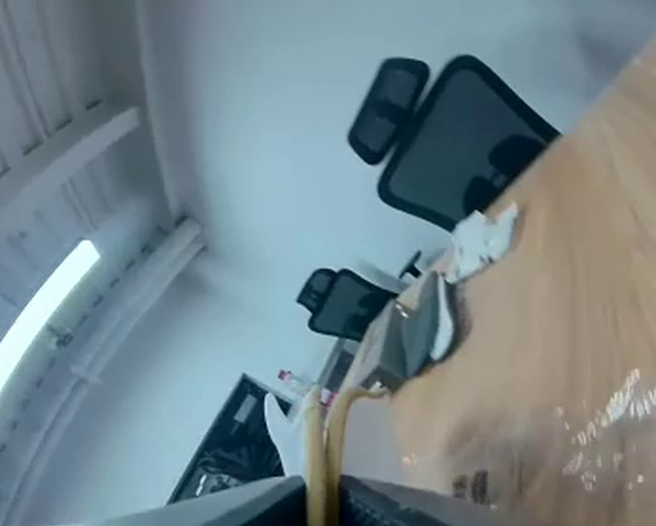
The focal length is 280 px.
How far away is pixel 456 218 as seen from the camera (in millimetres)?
922

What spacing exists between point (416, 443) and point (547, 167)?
51.0cm

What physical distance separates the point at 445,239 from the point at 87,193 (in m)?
2.60

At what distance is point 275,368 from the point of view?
2.77 m

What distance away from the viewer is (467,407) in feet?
0.94

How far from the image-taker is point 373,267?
210.9 centimetres

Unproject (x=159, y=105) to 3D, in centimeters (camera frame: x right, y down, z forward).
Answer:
(-110.1, -112.2, 176.1)

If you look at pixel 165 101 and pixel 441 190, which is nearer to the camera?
pixel 441 190

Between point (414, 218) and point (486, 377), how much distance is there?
4.825ft

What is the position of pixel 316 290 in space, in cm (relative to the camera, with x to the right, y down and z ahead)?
(-7.6, 18.1, 192.9)

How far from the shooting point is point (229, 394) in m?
2.52

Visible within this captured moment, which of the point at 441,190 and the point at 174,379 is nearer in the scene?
the point at 441,190

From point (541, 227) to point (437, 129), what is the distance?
0.63 metres

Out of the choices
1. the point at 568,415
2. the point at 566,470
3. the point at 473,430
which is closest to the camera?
the point at 566,470

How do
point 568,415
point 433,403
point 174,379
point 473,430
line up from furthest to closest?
point 174,379, point 433,403, point 473,430, point 568,415

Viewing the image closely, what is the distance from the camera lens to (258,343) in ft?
9.41

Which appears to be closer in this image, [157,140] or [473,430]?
[473,430]

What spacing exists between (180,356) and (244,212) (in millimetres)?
1587

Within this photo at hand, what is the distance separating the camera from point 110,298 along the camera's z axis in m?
2.48

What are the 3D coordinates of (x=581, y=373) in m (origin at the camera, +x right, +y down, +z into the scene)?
(0.207, 0.076, 0.176)

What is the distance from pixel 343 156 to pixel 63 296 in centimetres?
184.5

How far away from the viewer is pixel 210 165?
2.06 meters

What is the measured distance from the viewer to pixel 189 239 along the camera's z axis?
2.71 metres
